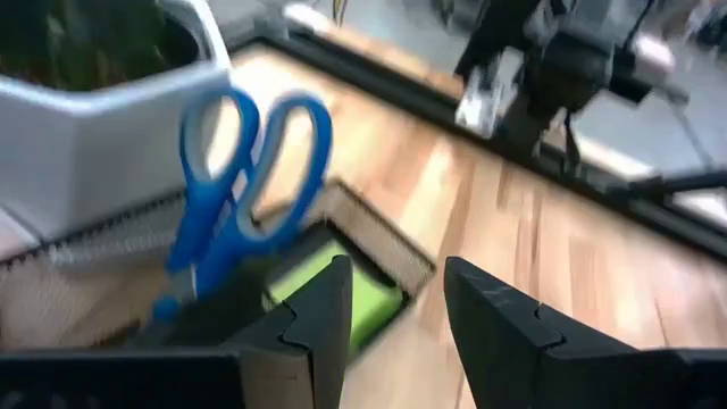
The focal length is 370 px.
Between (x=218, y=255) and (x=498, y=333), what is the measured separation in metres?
0.13

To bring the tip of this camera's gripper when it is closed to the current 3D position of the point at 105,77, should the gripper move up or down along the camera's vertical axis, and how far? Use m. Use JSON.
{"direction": "up", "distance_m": 0.083}

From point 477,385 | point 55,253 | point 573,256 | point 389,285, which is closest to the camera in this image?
point 477,385

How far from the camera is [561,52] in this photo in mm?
379

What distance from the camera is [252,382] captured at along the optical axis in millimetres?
36

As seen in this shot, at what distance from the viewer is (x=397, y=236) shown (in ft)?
1.08

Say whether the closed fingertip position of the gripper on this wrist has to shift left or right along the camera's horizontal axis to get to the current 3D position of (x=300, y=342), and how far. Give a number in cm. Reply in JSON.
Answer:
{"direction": "left", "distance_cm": 2.1}

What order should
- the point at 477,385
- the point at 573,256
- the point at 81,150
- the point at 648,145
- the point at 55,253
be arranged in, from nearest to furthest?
1. the point at 477,385
2. the point at 81,150
3. the point at 55,253
4. the point at 573,256
5. the point at 648,145

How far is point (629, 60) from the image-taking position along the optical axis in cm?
70.3

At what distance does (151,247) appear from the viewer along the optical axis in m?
0.23

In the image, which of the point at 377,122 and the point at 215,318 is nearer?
the point at 215,318

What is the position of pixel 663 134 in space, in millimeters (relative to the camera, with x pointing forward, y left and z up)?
(2789, -2280, 563)

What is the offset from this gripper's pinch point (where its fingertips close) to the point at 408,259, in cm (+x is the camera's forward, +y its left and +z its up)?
(20.8, -2.6, -2.5)

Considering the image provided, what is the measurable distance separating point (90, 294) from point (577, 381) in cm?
27.5

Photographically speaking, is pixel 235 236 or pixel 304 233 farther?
pixel 304 233

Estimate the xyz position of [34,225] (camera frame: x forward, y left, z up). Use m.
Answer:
(0.215, 0.196, -0.010)

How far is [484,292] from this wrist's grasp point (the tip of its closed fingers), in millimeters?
34

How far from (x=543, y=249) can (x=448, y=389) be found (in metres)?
0.20

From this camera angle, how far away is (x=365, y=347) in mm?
256

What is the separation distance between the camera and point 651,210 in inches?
18.38

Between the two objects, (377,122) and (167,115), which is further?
(377,122)

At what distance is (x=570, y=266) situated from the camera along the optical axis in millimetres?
378

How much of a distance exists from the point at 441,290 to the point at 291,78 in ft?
1.04

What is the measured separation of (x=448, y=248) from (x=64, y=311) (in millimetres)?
289

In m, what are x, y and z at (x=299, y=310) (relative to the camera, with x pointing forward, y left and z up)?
(0.070, 0.013, -0.020)

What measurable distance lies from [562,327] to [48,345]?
264 mm

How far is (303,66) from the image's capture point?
0.49 meters
